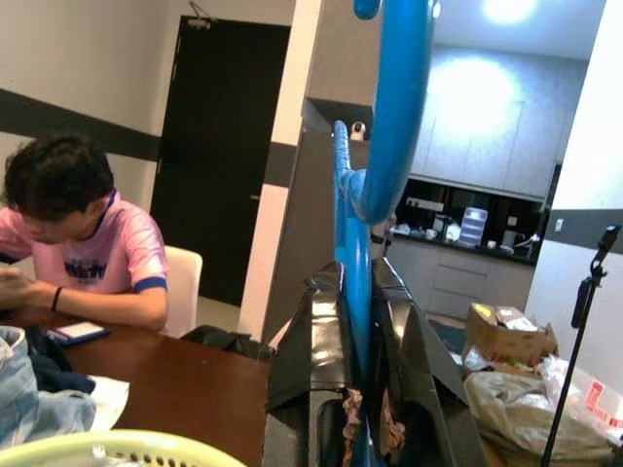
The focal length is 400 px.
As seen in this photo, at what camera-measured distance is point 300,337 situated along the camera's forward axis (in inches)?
2.89

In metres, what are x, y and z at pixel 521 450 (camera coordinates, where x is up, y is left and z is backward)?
(-0.768, -0.719, -1.345)

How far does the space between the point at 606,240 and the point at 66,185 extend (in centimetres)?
129.5

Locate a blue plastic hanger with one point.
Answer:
(366,184)

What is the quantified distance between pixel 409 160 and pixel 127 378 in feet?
2.25

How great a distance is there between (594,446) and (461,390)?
165.8 cm

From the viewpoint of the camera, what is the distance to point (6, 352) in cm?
34.2

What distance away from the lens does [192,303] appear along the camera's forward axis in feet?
4.05

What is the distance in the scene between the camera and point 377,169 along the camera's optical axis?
65mm

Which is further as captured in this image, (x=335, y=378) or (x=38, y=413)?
(x=38, y=413)

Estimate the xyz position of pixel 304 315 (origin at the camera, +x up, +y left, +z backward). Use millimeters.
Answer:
(-17, 1, -77)

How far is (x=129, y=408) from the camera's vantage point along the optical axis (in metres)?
0.54

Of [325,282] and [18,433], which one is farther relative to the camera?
[18,433]

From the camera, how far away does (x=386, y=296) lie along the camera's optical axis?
0.267ft

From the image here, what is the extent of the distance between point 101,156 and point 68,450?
0.71 m

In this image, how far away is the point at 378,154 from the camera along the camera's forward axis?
6.3 cm

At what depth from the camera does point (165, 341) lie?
802 millimetres

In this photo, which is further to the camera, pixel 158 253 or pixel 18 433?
pixel 158 253
